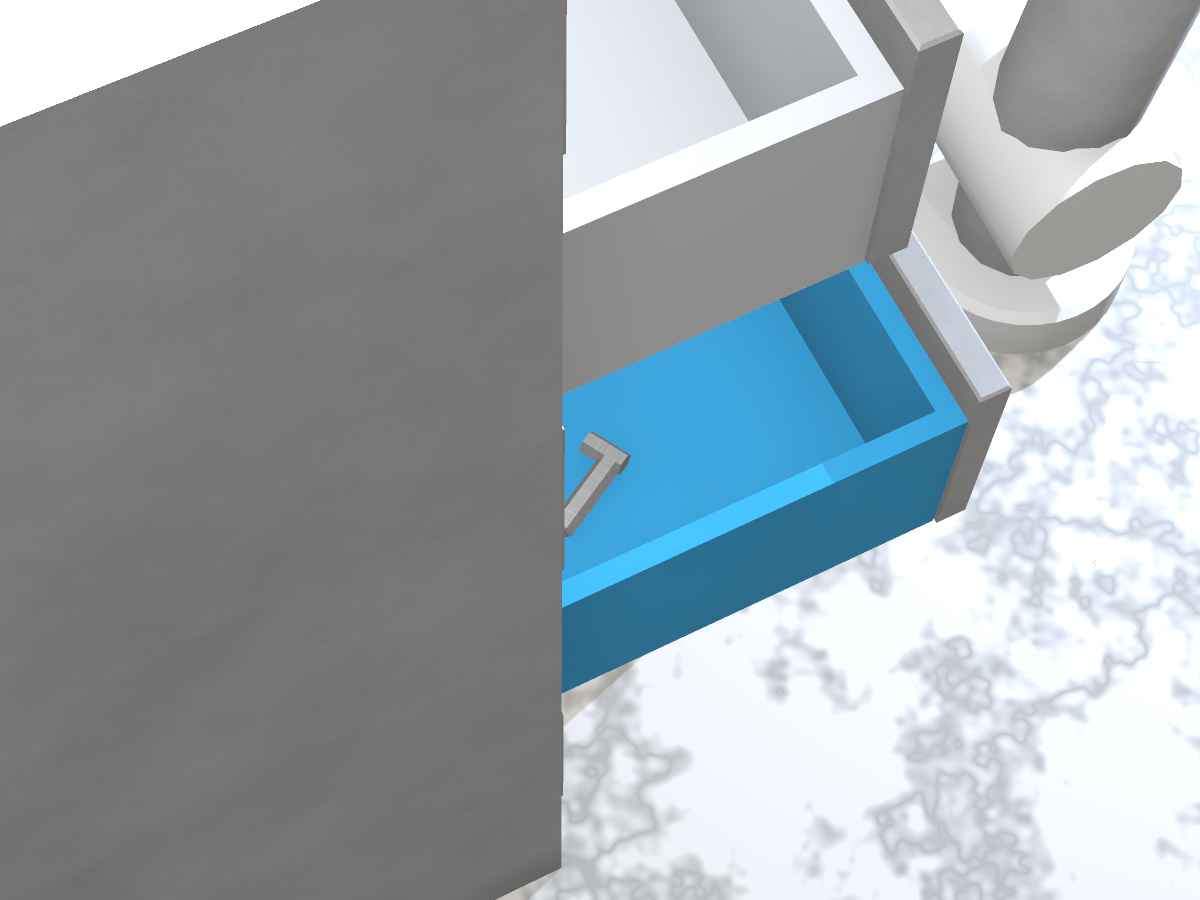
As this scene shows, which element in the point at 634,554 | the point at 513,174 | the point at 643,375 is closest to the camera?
the point at 513,174

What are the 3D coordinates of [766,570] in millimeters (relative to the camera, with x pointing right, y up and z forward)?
(57, -42, 830)

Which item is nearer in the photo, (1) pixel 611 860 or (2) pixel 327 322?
(2) pixel 327 322

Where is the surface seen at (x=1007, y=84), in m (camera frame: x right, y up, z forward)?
(0.159, 0.142, 0.938)

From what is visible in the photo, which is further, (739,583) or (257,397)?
(739,583)

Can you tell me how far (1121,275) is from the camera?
1030 mm

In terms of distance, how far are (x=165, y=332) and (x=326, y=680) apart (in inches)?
8.46

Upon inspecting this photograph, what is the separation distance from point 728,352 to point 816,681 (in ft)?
0.539

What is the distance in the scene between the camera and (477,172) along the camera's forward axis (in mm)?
458

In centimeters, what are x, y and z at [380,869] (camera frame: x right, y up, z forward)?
(-7.6, -14.5, 83.3)

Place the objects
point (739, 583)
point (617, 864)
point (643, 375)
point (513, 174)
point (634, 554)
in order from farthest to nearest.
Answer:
point (617, 864) → point (643, 375) → point (739, 583) → point (634, 554) → point (513, 174)

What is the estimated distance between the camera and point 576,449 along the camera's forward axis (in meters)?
0.877

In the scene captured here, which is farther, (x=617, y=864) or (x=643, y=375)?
(x=617, y=864)

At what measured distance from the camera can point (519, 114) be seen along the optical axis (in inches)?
17.61

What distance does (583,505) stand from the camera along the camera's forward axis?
0.859 metres

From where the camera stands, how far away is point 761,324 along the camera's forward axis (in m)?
0.899

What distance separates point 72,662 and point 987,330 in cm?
55.7

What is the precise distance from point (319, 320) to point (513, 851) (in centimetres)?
45.2

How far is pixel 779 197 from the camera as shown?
1.919ft

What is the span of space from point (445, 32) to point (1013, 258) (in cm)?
58.2

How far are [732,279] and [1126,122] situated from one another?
367 mm

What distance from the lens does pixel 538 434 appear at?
22.73 inches

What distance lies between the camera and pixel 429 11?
40.5 centimetres
